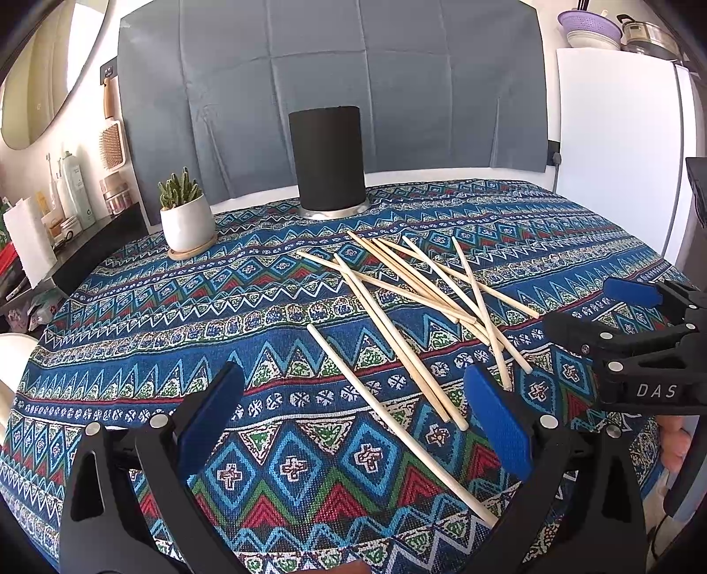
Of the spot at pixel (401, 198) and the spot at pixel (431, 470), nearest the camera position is the spot at pixel (431, 470).
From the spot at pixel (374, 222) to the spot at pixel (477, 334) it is 0.229m.
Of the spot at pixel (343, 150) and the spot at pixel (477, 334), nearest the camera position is the spot at pixel (477, 334).
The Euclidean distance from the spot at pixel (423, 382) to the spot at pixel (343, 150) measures 0.319m.
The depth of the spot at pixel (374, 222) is 0.361m.
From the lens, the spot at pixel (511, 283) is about 0.223m away.
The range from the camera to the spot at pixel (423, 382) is 0.149m.
